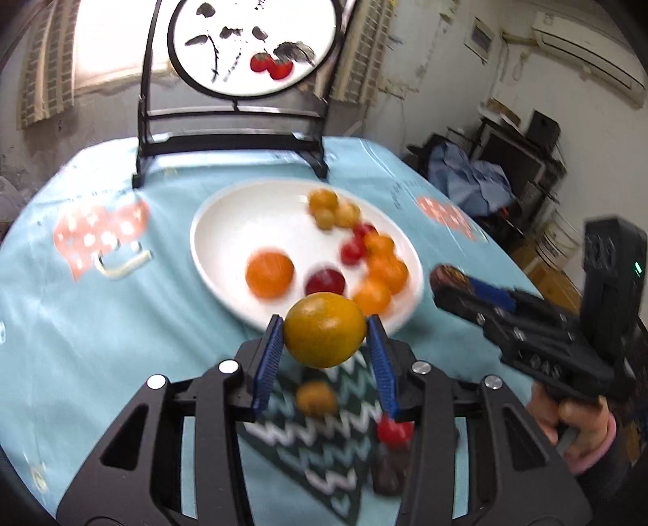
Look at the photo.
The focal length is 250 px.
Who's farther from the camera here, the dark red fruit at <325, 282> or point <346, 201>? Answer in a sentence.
Depth comparison of the dark red fruit at <325, 282> and point <346, 201>: the farther is point <346, 201>.
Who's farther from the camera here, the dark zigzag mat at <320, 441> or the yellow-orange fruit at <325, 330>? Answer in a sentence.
Depth comparison of the dark zigzag mat at <320, 441> and the yellow-orange fruit at <325, 330>: the farther is the dark zigzag mat.
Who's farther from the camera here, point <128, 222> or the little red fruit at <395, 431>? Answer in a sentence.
Depth comparison of point <128, 222> and the little red fruit at <395, 431>: the farther is point <128, 222>.
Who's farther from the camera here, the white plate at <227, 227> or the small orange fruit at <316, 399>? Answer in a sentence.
Depth comparison of the white plate at <227, 227> and the small orange fruit at <316, 399>: the farther is the white plate.
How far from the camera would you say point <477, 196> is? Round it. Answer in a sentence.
Point <477, 196> lies at roughly 36 in from the camera.
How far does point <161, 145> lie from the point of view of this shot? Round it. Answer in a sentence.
The distance between the lens and point <161, 145> is 13 in.
